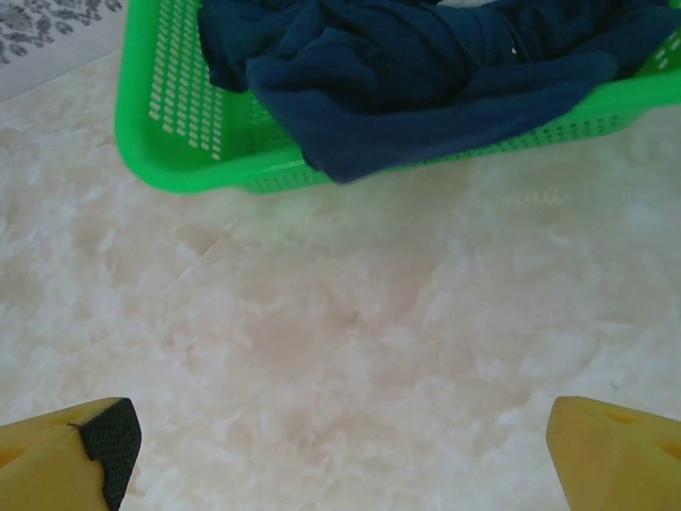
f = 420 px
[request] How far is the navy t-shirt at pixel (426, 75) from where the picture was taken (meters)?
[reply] I'd say 0.249 m.
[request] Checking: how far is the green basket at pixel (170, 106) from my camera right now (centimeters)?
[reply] Depth: 30.5 cm.
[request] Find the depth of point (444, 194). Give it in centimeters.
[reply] Its depth is about 30.0 cm.
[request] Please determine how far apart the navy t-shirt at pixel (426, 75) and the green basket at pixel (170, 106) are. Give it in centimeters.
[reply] Estimated: 18.5 cm.
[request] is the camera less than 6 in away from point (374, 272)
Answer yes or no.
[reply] No.
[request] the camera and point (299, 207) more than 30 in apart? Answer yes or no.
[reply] No.
